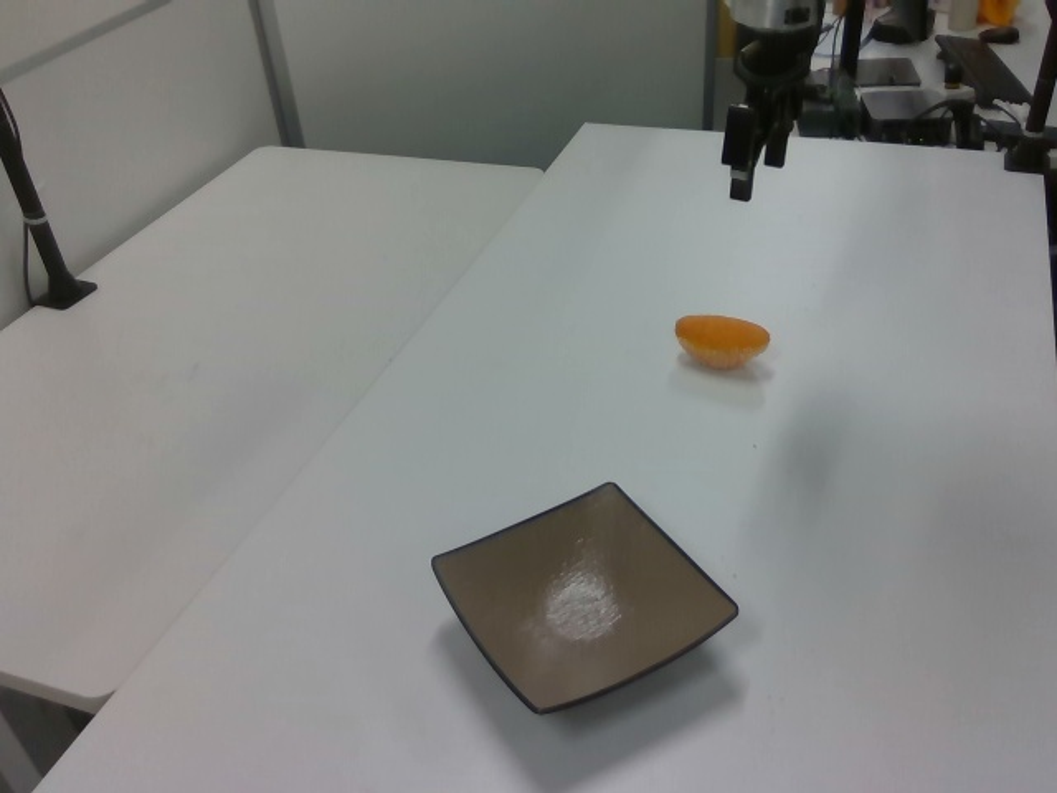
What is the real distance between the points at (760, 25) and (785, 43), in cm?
3.0
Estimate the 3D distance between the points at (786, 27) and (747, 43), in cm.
4.3
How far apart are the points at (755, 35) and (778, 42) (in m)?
0.04
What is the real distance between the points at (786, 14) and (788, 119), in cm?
14.1
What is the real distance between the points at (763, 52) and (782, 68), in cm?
2.4
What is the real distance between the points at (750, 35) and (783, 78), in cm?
5.2
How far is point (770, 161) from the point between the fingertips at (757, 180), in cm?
4.4
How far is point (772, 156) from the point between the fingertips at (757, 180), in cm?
4.5
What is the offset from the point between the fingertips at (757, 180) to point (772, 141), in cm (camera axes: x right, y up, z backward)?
1.9, 4.6, -1.4
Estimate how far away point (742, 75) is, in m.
0.98
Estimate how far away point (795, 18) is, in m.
0.92
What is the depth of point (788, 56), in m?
0.95
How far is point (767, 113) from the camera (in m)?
0.99
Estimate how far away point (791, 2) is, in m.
0.92
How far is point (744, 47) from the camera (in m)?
0.96
